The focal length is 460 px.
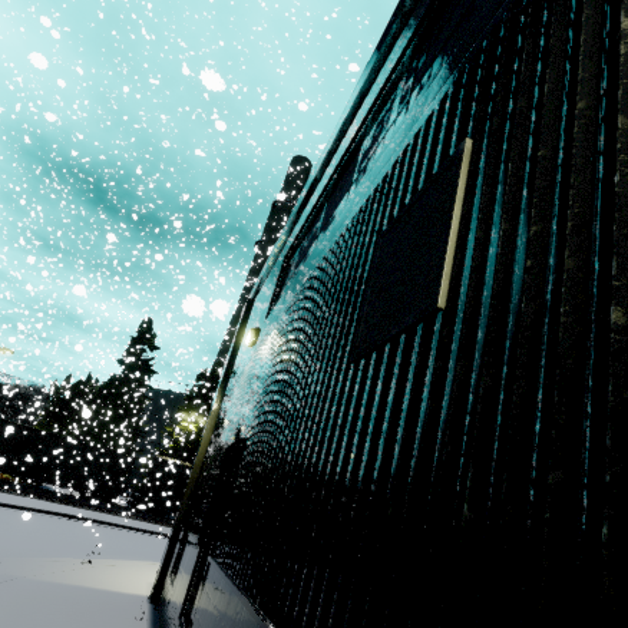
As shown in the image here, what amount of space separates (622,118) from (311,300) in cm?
375

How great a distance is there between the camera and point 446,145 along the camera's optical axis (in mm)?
2856

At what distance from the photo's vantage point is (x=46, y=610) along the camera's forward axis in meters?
7.20

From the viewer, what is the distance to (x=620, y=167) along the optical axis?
4.60 feet

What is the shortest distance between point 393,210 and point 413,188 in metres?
0.28

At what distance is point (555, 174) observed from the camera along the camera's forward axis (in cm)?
169

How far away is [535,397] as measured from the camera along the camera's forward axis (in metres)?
1.33

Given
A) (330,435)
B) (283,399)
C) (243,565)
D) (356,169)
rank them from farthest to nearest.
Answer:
(356,169) > (283,399) > (243,565) > (330,435)

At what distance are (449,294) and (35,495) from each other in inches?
1341

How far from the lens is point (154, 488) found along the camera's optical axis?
3708 centimetres

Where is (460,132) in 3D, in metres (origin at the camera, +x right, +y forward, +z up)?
(0.82, 2.72, 0.99)

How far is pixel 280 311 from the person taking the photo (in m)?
7.12

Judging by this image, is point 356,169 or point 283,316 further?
point 283,316

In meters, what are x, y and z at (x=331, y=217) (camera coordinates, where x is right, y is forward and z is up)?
(0.25, 6.61, 1.31)

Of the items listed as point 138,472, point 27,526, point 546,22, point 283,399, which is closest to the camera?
point 546,22

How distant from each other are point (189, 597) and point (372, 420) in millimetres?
5660

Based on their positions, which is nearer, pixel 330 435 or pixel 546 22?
pixel 546 22

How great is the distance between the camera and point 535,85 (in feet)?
6.87

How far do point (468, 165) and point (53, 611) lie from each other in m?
9.16

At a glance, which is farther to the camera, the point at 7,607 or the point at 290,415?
the point at 7,607

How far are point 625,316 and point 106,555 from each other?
18625 millimetres

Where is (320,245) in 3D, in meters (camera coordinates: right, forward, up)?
(0.08, 5.78, 0.80)

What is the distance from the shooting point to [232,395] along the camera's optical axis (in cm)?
956
